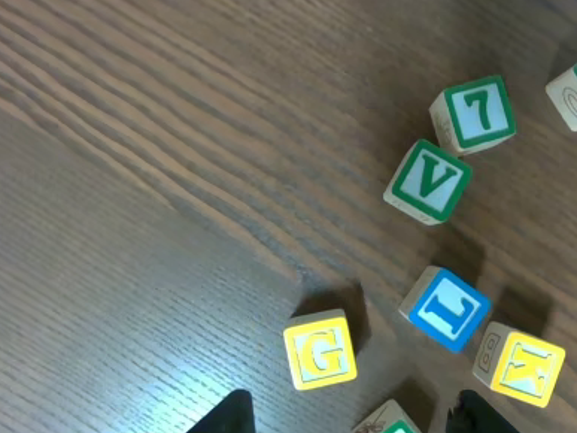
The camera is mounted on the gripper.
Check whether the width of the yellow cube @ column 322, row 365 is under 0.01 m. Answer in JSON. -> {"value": false}
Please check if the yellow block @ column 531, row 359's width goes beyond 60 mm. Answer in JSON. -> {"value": false}
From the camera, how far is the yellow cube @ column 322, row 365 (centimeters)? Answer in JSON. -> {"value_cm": 22.6}
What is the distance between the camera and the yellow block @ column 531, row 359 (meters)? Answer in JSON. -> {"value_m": 0.231}
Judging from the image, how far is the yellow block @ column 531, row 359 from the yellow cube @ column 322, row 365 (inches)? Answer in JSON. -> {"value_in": 3.9}
